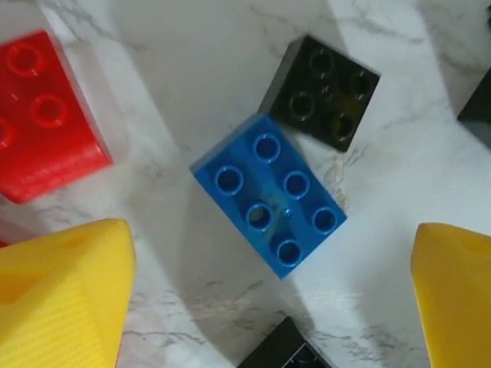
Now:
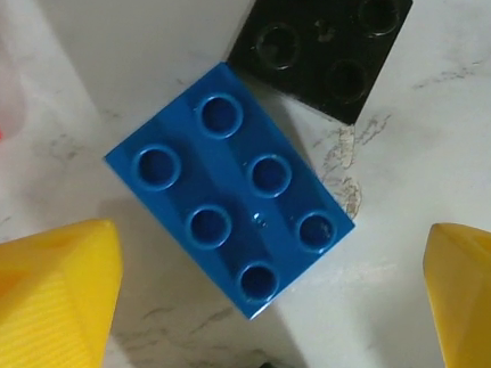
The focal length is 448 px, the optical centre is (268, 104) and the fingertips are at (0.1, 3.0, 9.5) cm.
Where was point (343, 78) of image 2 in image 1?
[339, 124]
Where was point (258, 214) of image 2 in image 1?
[288, 210]
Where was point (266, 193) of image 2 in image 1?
[293, 196]
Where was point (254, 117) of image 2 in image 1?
[286, 148]
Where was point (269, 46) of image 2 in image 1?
[296, 105]
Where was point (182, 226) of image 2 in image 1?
[243, 217]
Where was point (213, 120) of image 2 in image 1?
[262, 151]
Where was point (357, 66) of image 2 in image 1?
[348, 117]
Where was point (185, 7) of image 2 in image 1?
[234, 76]
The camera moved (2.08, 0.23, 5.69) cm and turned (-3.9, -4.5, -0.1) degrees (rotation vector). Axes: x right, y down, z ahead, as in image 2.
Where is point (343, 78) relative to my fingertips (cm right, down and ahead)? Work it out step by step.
Match in image 1: (339, 124)
Lens distortion: small
Without the rotation = (339, 124) rotated by (3.9, 4.5, 0.1) degrees = (376, 94)
Parallax in x = 376 - 343 = 33 px
Pixels from centre = 376 - 268 = 108 px
Depth = (focal length * move right - pixels from centre * move ahead) / parallax = (448 * 2.08 - 108 * 5.69) / 33 = (931.84 - 614.52) / 33 = 317.32 / 33 = 9.6 cm
Right of the camera = (x - centre x) * depth / focal length = (343 - 268) * 9.6 / 448 = 1.6 cm
Down from the camera = (y - centre y) * depth / focal length = (78 - 104) * 9.6 / 448 = -0.6 cm
From the fingertips = (right, down, depth) - fingertips = (1.6, -0.6, 9.6) - (0.1, 3.0, 9.5) = (1.5, -3.6, 0.1) cm
If I closed now, would that point be between the fingertips? no
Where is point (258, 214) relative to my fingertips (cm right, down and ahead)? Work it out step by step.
Match in image 1: (288, 210)
Lens distortion: small
Without the rotation = (288, 210) rotated by (3.9, 4.5, 0.1) degrees = (323, 179)
Parallax in x = 323 - 258 = 65 px
Pixels from centre = 323 - 268 = 55 px
Depth = (focal length * move right - pixels from centre * move ahead) / parallax = (448 * 2.08 - 55 * 5.69) / 65 = (931.84 - 312.95) / 65 = 618.89 / 65 = 9.5 cm
Right of the camera = (x - centre x) * depth / focal length = (258 - 268) * 9.5 / 448 = -0.2 cm
Down from the camera = (y - centre y) * depth / focal length = (214 - 104) * 9.5 / 448 = 2.3 cm
From the fingertips = (right, down, depth) - fingertips = (-0.2, 2.3, 9.5) - (0.1, 3.0, 9.5) = (-0.3, -0.7, 0.0) cm
If I closed now, would that point be between the fingertips? yes
